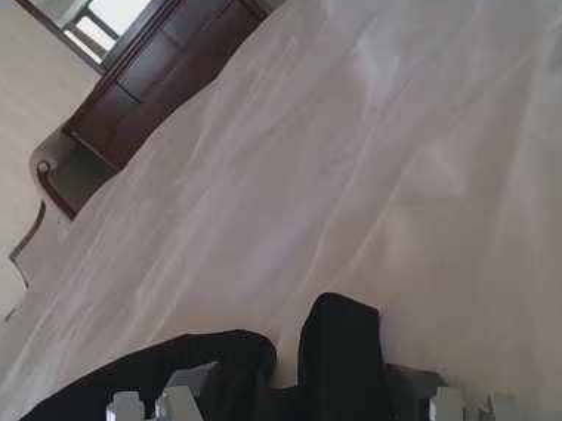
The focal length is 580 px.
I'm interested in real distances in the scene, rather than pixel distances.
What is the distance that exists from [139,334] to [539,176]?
0.34 metres

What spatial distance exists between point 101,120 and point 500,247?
9.960 feet

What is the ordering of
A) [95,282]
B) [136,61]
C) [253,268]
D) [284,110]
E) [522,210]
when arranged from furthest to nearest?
[136,61], [95,282], [284,110], [253,268], [522,210]

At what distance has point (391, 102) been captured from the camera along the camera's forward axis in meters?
0.40

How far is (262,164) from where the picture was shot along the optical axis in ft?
1.67

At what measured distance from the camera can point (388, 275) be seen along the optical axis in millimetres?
258

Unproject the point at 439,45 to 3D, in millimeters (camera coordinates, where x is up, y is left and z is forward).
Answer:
(109, -105, 393)

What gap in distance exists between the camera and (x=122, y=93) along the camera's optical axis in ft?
9.74

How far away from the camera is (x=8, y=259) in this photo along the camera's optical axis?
3.91 metres

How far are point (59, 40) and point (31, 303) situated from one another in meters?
2.62

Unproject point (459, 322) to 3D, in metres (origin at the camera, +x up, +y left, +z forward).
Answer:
(-0.039, -0.062, 0.199)

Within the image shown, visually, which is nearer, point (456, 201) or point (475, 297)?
point (475, 297)

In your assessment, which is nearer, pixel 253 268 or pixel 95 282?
pixel 253 268

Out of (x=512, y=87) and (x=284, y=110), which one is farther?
(x=284, y=110)

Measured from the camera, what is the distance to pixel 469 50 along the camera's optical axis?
0.35m

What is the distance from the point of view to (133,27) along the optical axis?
10.701 ft

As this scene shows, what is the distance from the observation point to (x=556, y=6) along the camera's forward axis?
301 millimetres

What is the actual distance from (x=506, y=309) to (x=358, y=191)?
0.17 meters

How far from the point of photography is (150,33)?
284.3 centimetres

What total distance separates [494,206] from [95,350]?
0.41 metres

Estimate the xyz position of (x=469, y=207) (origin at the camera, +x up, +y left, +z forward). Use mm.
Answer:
(1, -77, 239)

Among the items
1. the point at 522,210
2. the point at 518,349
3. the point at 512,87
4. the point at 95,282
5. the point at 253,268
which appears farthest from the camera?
the point at 95,282

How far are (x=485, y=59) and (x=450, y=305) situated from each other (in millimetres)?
171
